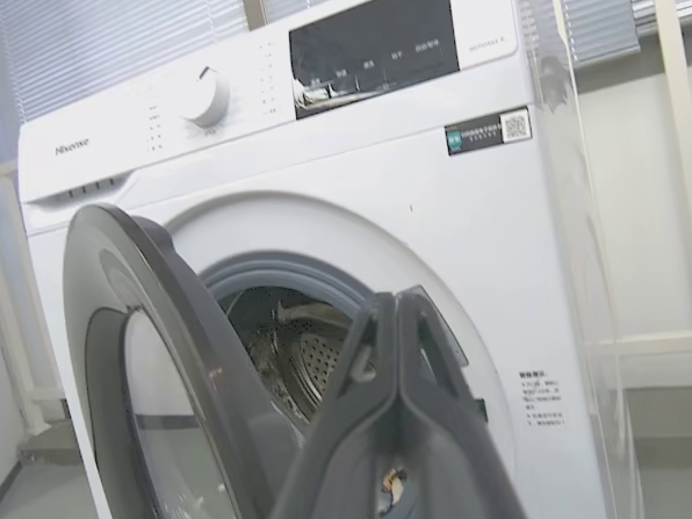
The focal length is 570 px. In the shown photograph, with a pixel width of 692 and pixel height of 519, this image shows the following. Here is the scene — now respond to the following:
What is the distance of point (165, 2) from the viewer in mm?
1403

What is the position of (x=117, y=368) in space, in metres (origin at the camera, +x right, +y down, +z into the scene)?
(-0.240, 0.114, 0.624)

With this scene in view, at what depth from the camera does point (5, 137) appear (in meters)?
1.715

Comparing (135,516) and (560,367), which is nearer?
(560,367)

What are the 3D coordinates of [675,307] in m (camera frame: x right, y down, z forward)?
(0.620, 0.091, 1.044)

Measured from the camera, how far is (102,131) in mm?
596

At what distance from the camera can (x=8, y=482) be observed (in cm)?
164.2

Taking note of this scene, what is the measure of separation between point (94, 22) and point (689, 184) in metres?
1.479

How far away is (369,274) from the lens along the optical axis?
1.631 ft

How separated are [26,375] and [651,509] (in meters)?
1.647

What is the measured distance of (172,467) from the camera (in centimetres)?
63.0

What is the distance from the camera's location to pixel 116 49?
4.909 ft

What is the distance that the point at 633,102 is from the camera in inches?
39.62

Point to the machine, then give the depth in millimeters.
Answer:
[382, 170], 460 millimeters

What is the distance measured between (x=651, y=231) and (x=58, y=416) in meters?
1.676

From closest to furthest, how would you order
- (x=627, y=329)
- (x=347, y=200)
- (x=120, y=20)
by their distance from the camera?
(x=347, y=200) → (x=627, y=329) → (x=120, y=20)

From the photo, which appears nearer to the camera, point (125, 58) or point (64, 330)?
point (64, 330)

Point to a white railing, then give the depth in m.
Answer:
(683, 146), 0.939 m

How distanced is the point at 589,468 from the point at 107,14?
1559mm
